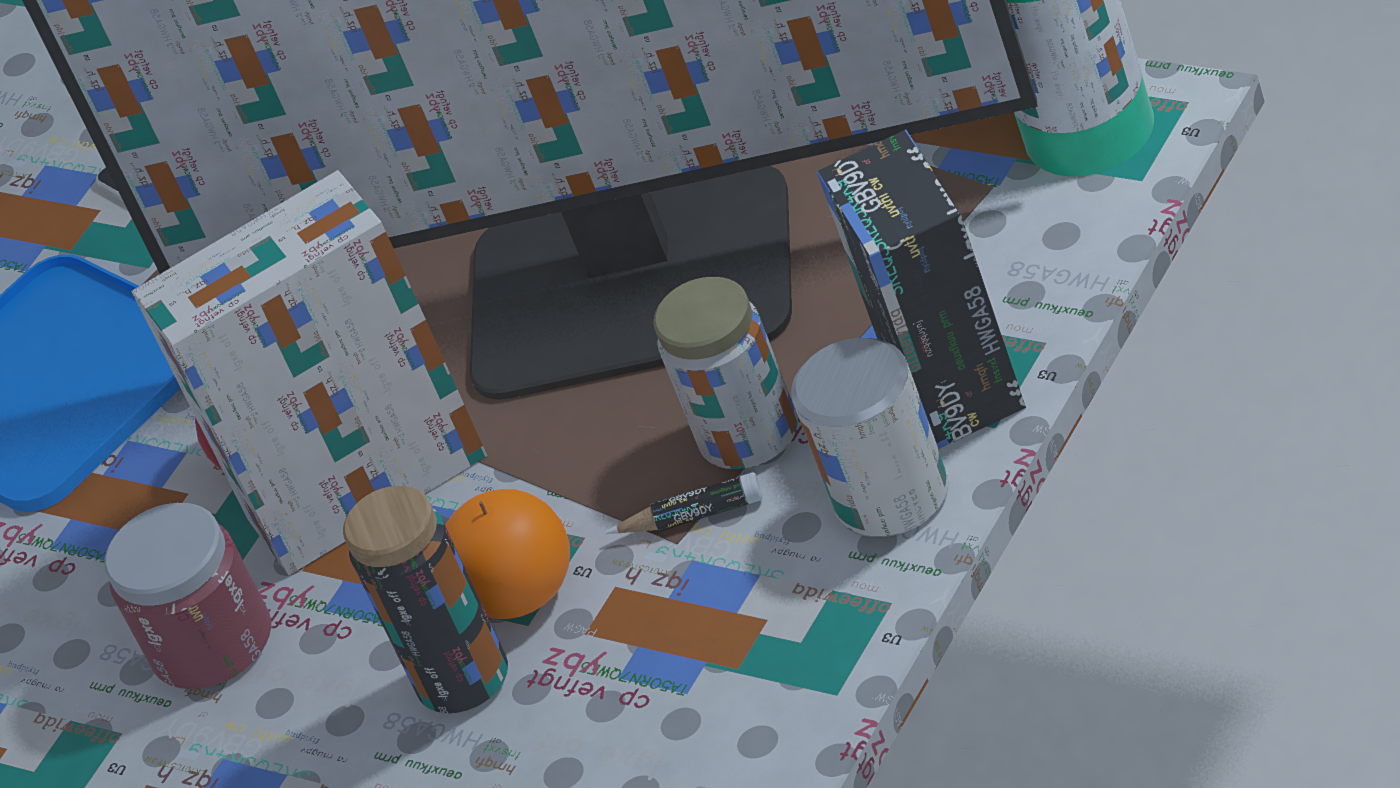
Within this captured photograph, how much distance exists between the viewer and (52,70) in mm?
3568

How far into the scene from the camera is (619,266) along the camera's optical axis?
10.547ft

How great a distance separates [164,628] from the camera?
3.022 metres

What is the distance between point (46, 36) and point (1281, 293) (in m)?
1.275

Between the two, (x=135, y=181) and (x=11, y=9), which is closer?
(x=135, y=181)

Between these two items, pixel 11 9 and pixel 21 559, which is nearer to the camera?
pixel 21 559

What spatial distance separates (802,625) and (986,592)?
871 mm

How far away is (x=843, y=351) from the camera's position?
2957 mm

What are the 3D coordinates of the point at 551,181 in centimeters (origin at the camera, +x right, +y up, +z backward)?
(-9.7, 13.9, -314.7)

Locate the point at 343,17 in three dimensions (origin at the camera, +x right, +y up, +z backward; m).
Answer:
(-0.226, 0.238, -3.047)

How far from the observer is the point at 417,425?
10.171ft

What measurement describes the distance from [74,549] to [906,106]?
626mm

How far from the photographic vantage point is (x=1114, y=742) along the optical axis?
3669 millimetres

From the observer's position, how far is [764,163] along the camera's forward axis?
10.297ft

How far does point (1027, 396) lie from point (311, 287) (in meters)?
0.456

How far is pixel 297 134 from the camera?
311.6 centimetres

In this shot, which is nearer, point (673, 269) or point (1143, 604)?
point (673, 269)
